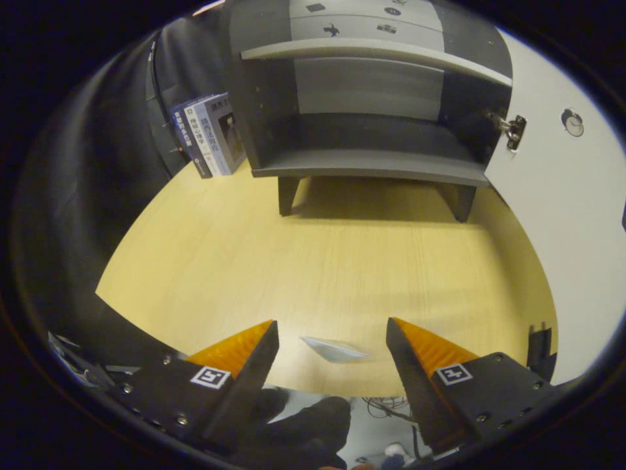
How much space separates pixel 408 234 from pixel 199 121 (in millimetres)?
525

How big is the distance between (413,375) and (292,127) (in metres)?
0.450

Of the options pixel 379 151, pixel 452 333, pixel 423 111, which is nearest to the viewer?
pixel 452 333

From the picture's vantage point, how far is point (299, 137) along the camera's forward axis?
0.342 m

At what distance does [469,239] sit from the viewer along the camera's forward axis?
30.2cm

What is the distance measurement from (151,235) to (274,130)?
0.375 meters

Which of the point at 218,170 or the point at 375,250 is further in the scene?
the point at 218,170

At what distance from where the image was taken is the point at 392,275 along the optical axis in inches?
10.89

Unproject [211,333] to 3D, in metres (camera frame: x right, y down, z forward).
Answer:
(-0.144, 0.151, 0.242)

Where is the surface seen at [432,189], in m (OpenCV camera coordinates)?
(0.254, -0.115, 0.399)

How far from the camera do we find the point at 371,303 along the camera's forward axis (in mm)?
253

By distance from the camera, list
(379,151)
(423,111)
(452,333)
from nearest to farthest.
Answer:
(452,333) → (379,151) → (423,111)

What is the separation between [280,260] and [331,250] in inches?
3.09

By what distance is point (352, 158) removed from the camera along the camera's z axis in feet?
0.888

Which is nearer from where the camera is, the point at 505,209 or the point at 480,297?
the point at 480,297

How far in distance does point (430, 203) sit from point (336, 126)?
256 millimetres

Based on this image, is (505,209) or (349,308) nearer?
(349,308)

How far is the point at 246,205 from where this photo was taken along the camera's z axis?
41.2cm

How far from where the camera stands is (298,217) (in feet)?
1.221

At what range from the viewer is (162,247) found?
1.190 feet

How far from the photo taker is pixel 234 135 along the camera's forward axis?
0.486 metres

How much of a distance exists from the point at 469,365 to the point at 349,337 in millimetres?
185

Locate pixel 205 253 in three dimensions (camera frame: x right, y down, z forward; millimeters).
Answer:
(-189, 35, 339)
